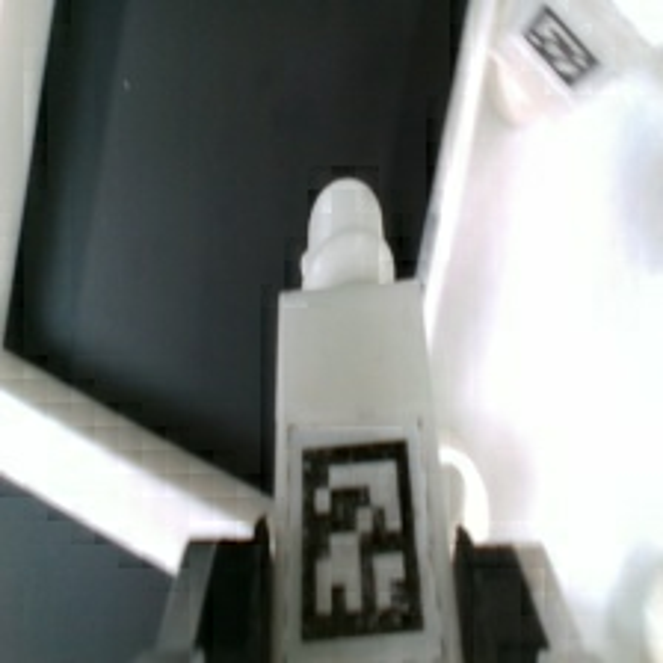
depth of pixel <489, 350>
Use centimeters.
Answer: 21.1 centimeters.
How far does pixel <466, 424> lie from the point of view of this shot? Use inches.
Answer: 8.4 inches.
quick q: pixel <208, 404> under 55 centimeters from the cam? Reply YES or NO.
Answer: YES.
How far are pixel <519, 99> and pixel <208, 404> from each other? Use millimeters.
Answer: 161 millimeters.
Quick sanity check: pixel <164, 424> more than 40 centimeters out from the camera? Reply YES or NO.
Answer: NO.
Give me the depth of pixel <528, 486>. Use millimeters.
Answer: 212 millimeters.
